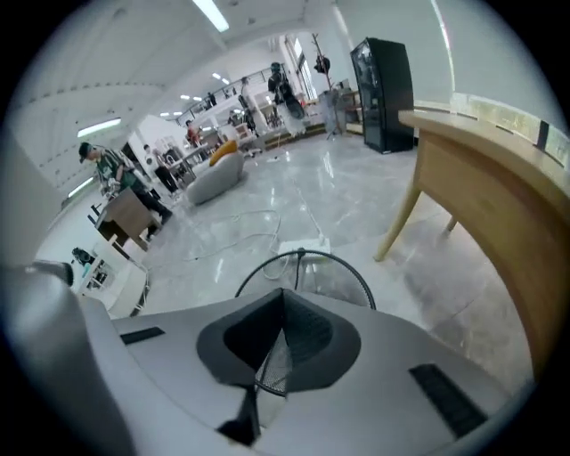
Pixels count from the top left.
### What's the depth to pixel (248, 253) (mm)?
about 675 mm

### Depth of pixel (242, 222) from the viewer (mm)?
about 909 mm

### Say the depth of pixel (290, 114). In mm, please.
about 2213 mm

